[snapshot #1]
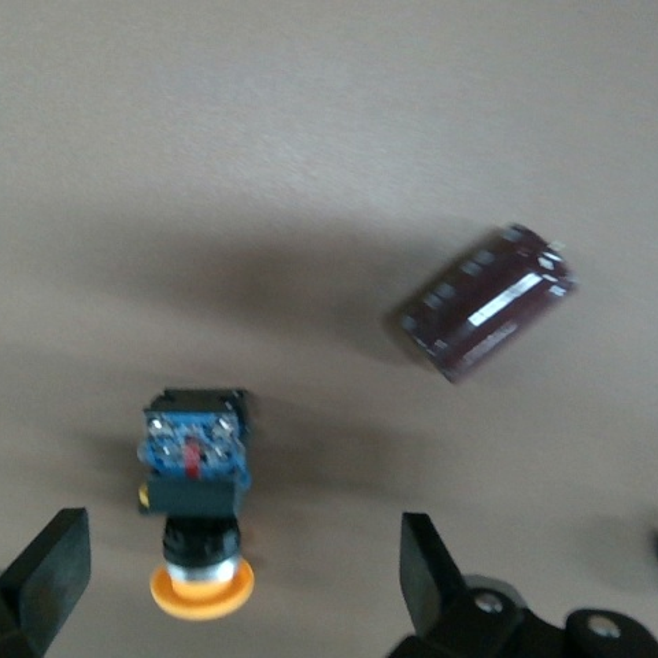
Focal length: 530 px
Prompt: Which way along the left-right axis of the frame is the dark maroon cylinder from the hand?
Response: right

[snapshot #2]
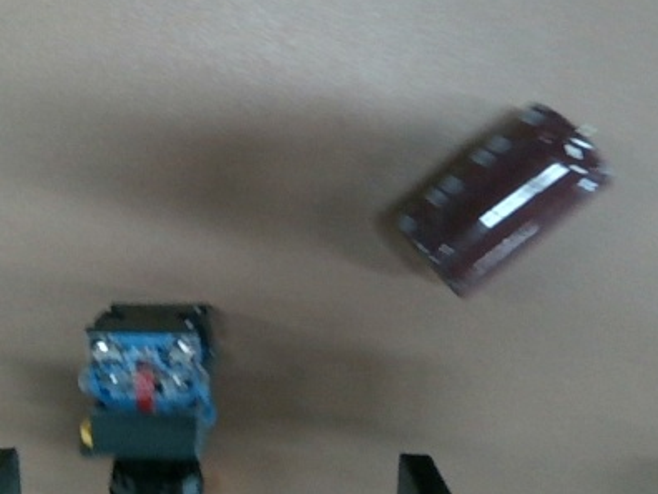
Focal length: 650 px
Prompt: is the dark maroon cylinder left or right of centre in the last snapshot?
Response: right

